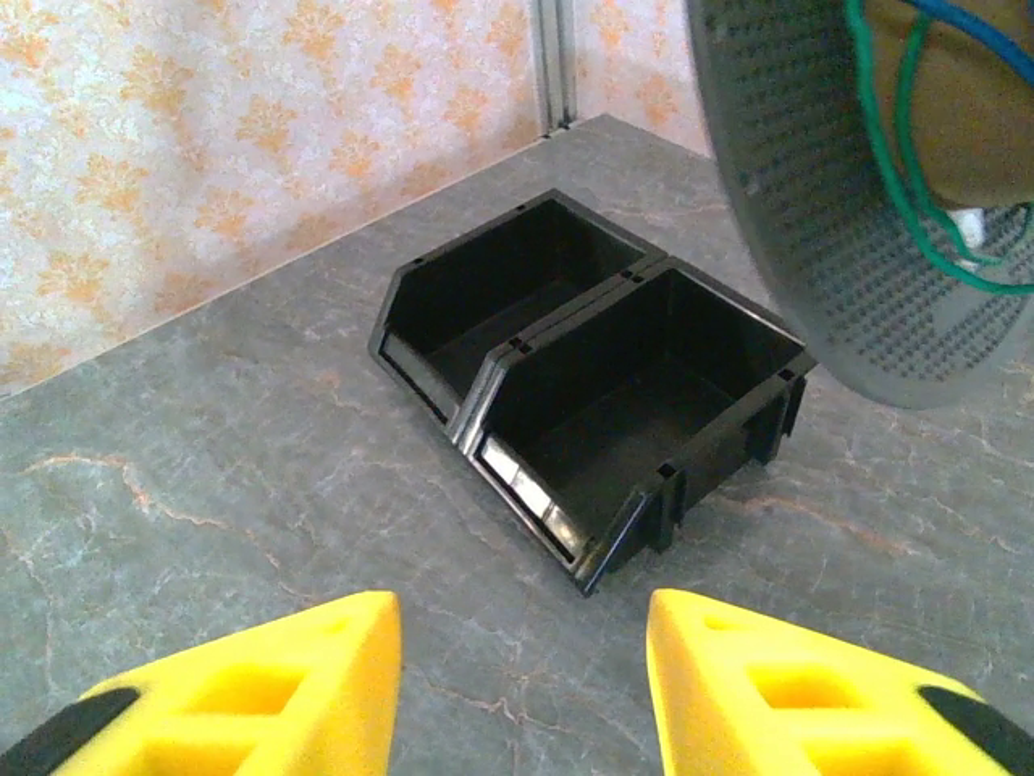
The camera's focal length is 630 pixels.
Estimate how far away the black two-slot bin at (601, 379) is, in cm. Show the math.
Real size ≈ 18.2 cm
Edges: (472, 464), (693, 268)
Size in pixels = √((693 - 472)² + (464 - 268)²) = 295 px
Depth = focal length × real size / size in pixels = 630 × 18.2 / 295 = 38.9 cm
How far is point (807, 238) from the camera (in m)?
0.145
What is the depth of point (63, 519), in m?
0.421
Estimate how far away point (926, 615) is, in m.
0.316
